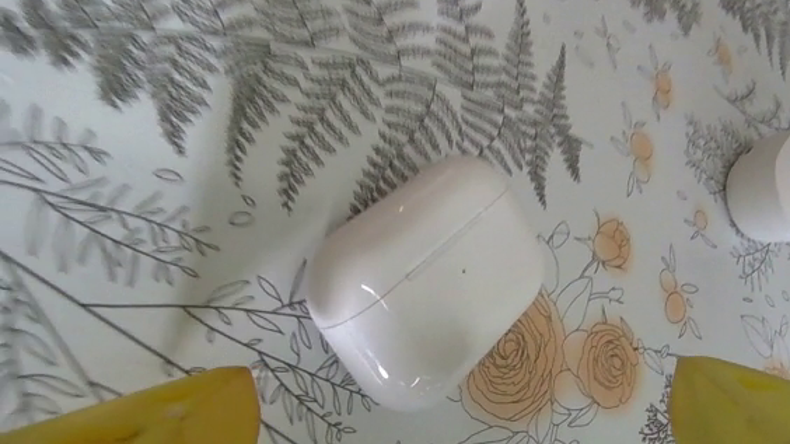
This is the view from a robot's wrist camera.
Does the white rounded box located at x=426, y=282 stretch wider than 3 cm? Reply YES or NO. YES
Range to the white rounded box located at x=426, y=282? 0.116 m
